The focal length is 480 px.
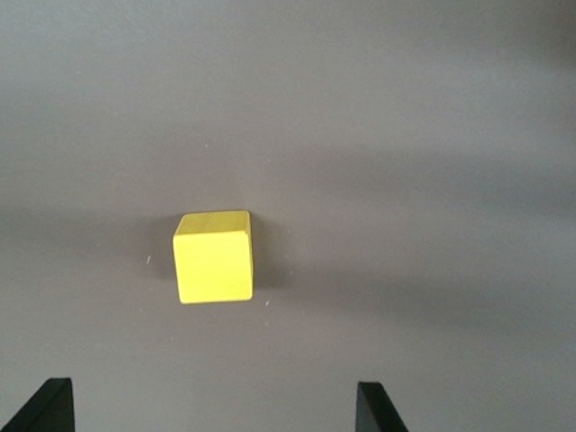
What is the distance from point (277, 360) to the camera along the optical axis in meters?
0.394

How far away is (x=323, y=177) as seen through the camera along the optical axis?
0.351m

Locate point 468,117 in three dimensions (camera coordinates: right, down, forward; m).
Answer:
(0.123, -0.067, 0.340)

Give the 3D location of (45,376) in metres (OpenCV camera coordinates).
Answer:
(-0.208, 0.137, 0.396)

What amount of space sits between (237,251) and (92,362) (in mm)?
182

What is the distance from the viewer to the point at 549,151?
34.8 centimetres

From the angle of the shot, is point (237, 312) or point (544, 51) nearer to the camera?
point (544, 51)

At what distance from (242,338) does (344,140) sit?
0.578 feet

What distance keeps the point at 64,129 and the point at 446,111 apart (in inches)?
10.60

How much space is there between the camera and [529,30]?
12.78 inches

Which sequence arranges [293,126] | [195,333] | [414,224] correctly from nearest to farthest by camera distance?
[293,126]
[414,224]
[195,333]

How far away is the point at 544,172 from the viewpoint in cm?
35.3

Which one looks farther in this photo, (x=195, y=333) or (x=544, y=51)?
(x=195, y=333)

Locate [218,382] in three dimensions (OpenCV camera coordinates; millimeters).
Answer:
(-58, 139, 400)

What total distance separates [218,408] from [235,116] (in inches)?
9.67

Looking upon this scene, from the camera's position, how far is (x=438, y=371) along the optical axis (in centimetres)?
40.0

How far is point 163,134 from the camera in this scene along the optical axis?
1.111ft

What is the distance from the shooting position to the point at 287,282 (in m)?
0.374

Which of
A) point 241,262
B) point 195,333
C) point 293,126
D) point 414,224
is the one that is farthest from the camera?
point 195,333

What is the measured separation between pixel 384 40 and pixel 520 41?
8.8cm

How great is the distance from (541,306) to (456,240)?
0.089 metres

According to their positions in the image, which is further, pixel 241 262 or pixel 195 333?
pixel 195 333

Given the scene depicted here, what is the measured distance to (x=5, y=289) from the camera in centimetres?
37.1
